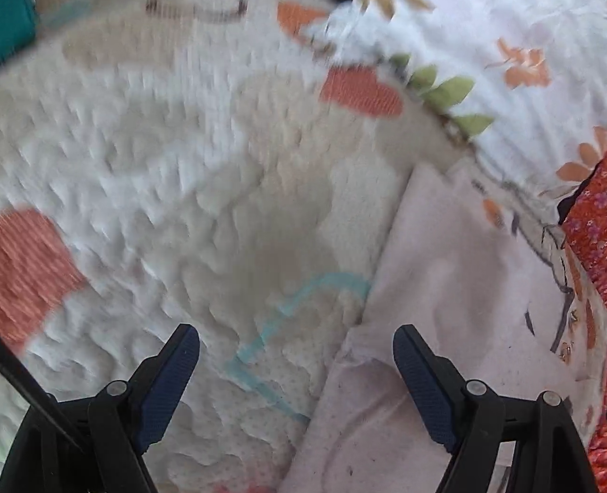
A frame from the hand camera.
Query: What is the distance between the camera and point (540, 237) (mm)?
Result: 290 mm
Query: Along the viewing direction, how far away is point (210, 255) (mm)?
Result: 147 mm
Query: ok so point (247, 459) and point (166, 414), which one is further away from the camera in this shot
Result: point (247, 459)
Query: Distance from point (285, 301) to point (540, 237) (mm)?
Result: 353 mm
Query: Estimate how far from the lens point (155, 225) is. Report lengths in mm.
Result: 137 mm
